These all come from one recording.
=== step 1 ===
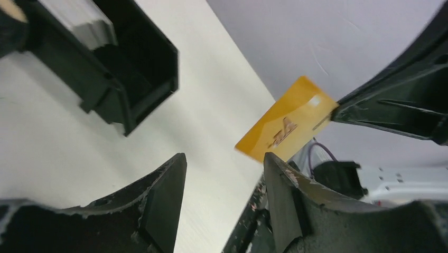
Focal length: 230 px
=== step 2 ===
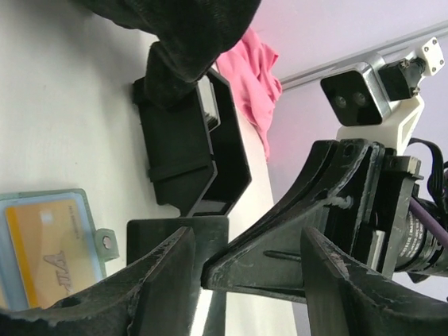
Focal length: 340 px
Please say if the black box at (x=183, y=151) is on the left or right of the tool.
left

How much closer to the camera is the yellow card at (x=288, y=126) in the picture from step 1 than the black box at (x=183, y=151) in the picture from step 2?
16.7 cm

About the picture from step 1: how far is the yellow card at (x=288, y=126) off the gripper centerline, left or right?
right 5.3 cm

